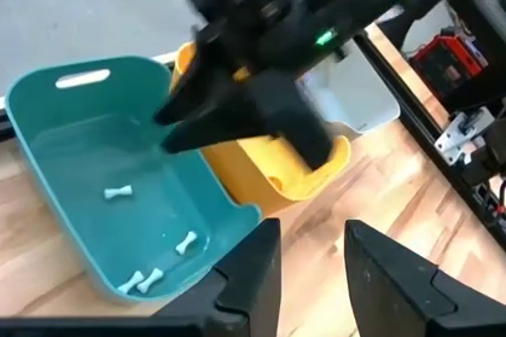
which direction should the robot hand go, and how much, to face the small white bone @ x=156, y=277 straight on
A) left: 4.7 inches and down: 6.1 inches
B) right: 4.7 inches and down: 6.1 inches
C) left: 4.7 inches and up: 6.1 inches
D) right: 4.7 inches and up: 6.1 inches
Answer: A
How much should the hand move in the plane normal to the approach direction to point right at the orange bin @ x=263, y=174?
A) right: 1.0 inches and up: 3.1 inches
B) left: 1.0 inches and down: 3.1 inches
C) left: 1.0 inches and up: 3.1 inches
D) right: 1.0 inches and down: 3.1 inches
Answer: B
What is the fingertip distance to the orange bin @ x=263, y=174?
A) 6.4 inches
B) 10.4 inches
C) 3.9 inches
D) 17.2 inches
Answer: B
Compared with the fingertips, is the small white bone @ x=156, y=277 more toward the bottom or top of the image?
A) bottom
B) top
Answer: A
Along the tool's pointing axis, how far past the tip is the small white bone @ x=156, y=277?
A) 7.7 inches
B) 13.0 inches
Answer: A
